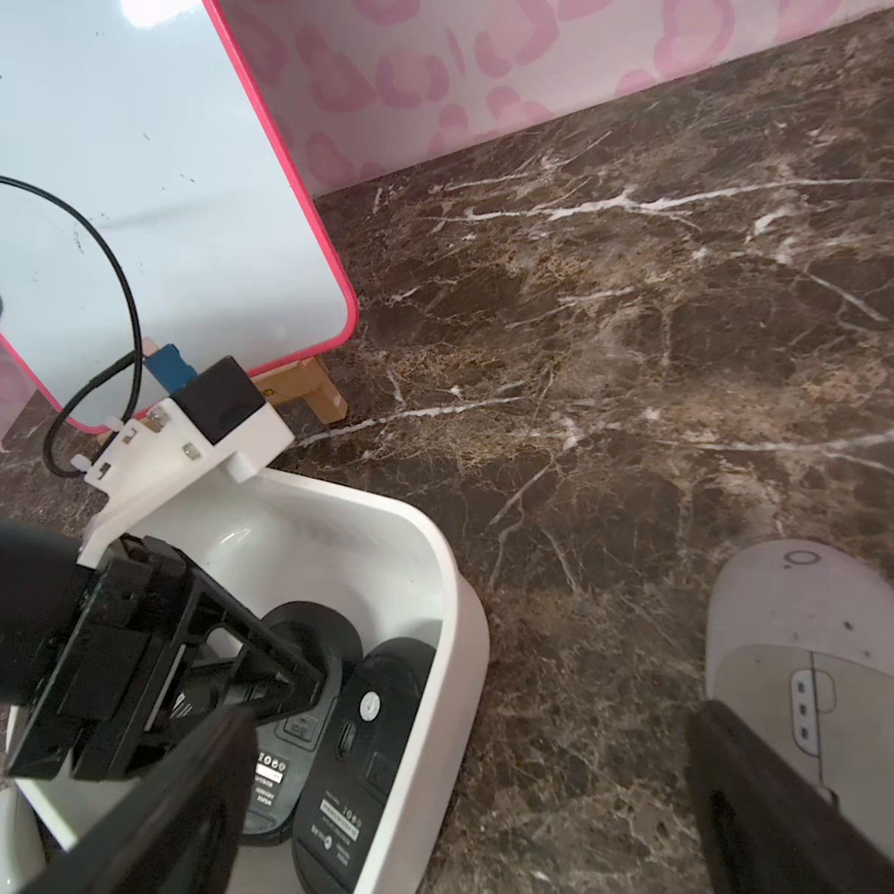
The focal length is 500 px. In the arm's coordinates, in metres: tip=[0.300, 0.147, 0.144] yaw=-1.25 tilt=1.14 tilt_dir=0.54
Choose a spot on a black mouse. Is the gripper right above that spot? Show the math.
Black mouse: pixel (312, 623)
Where the gripper would land: (607, 789)
Gap right in the picture ≈ -0.124 m
Gap up in the picture ≈ 0.062 m
Picture right, in the arm's axes = (cos(yaw), sin(yaw)) = (cos(-1.25), sin(-1.25)) = (0.315, -0.949)
Picture up, in the arm's axes = (-sin(yaw), cos(yaw)) = (0.949, 0.315)
Move = gap right × picture right + gap up × picture up = -0.124 × (0.315, -0.949) + 0.062 × (0.949, 0.315) = (0.020, 0.137) m
Target = tip + move = (0.300, 0.147) + (0.020, 0.137) = (0.320, 0.284) m
Length of the move = √(0.020² + 0.137²) = 0.138 m
Lined up (within 0.02 m)? 0.138 ≥ 0.02, so no
